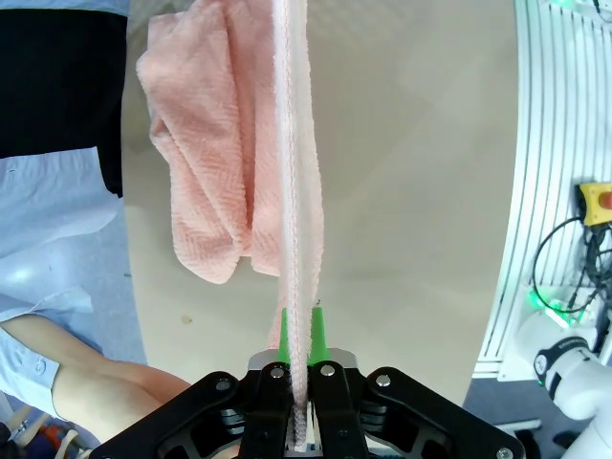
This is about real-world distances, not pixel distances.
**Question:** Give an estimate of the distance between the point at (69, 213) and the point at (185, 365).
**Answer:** About 341 millimetres

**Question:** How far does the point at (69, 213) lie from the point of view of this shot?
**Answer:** About 398 millimetres

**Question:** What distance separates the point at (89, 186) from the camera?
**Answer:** About 441 millimetres

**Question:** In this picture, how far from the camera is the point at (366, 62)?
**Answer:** About 415 millimetres

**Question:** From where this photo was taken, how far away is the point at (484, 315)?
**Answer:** About 486 millimetres

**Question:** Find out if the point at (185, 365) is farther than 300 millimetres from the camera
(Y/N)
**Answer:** Y

